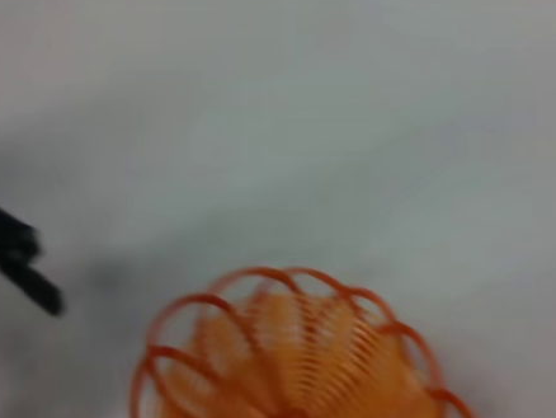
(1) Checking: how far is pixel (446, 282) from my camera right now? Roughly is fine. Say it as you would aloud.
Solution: Thirty-six centimetres
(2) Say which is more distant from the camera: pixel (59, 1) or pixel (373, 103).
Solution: Pixel (59, 1)
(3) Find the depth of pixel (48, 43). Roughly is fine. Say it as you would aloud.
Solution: Fifty-four centimetres
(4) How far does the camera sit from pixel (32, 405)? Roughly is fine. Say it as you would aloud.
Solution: Thirty-six centimetres
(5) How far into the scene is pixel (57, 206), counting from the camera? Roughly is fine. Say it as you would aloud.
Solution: Forty-four centimetres
